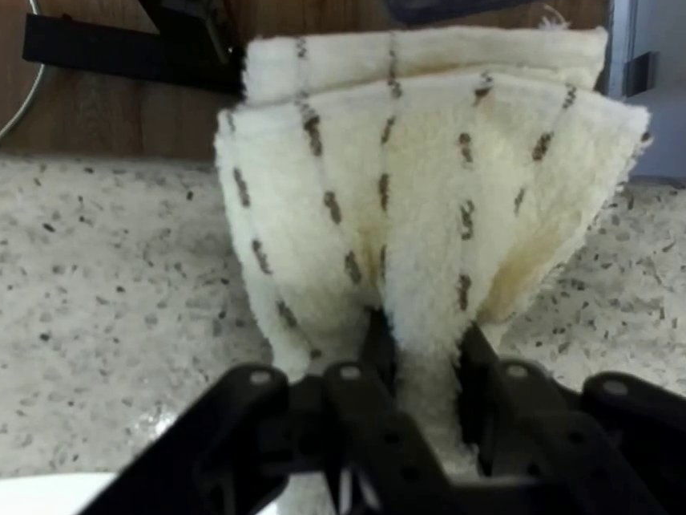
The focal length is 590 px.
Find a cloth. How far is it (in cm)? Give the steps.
Pixel: (349, 176)
Endpoints: (242, 100), (561, 270)
Span in the image = √((561 − 242)² + (270 − 100)²) = 361 px
Physical span ≈ 9.3 cm
Depth = focal length × physical span ÷ span in the image = 590 × 9.3 ÷ 361 = 15.2 cm
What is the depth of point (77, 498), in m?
0.183
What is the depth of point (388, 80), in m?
0.142
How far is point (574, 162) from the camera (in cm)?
14.3
